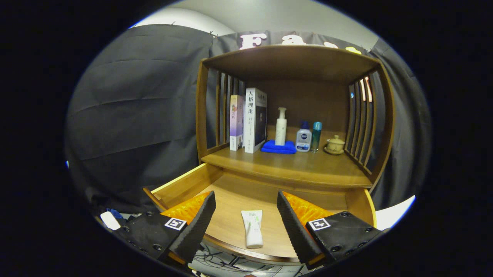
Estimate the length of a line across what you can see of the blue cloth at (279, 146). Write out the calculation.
Actual size ≈ 12.3 cm
Endpoints: (263, 146), (295, 147)
Size in pixels = √((295 - 263)² + (147 - 146)²) = 32 px
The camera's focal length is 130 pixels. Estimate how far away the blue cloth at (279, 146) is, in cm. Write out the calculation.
Distance from the camera = focal length · actual size / size in pixels = 130 · 12.3 / 32 = 50.0 cm
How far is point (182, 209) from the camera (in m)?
0.09
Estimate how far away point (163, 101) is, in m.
0.69
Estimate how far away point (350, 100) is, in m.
0.40
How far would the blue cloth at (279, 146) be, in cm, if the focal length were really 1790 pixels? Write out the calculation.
Distance from the camera = focal length · actual size / size in pixels = 1790 · 12.3 / 32 = 688.0 cm
